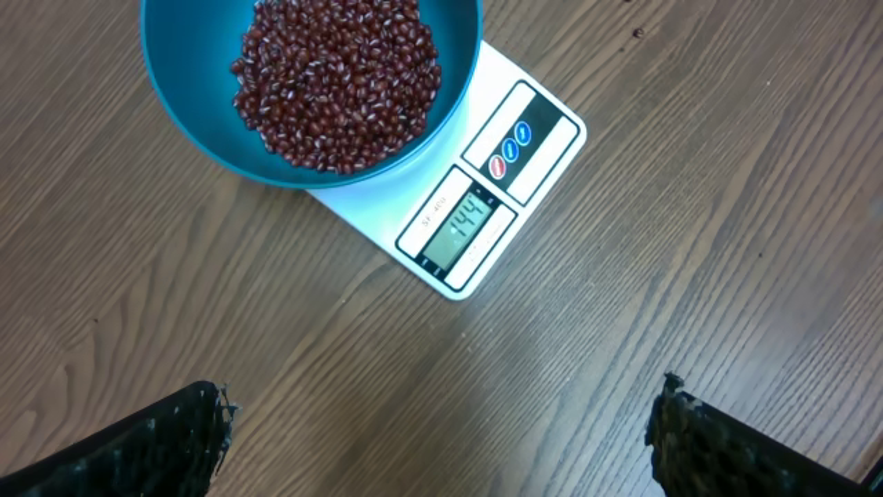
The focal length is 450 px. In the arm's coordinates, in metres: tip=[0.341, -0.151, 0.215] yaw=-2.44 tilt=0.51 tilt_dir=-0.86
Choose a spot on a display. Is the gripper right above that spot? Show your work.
Display: at (458, 227)
Going straight down, the gripper lands at: (443, 314)
Gap right in the image ≈ 0.010 m
Gap up in the image ≈ 0.060 m
Image right, in the arm's axes = (cos(yaw), sin(yaw)) = (cos(-2.44), sin(-2.44)) = (-0.764, -0.645)
Image up, in the arm's axes = (-sin(yaw), cos(yaw)) = (0.645, -0.764)
Move = gap right × image right + gap up × image up = 0.010 × (-0.764, -0.645) + 0.060 × (0.645, -0.764) = (0.031, -0.052) m
Goal = tip + move = (0.341, -0.151) + (0.031, -0.052) = (0.372, -0.203) m
Distance to move = √(0.031² + (-0.052)²) = 0.061 m
Lined up (within 0.02 m)? 0.061 ≥ 0.02, so no
